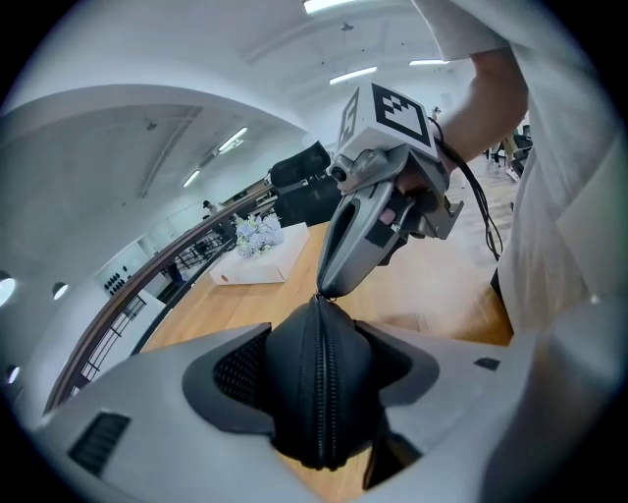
Prompt: What's the distance between point x=433, y=189 and the zipper at x=325, y=379? Roughly is fine. Write numbers in words.
Response: Fourteen centimetres

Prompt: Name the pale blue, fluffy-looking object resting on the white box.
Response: A bunch of flowers

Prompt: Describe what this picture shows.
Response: A fisheye view over a wooden table shows a gripper holding a black zippered case while a second hand-held gripper with a black-and-white marker cube reaches for its zipper, with flowers on a white box behind in a bright white room.

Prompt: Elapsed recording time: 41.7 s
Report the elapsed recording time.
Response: The elapsed recording time is 41.7 seconds.

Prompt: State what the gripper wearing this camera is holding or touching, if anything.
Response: It is holding a black zippered case between its jaws.

Prompt: Find the depth of point x=411, y=137. Roughly is fine. Write numbers in words.
Response: Eight centimetres

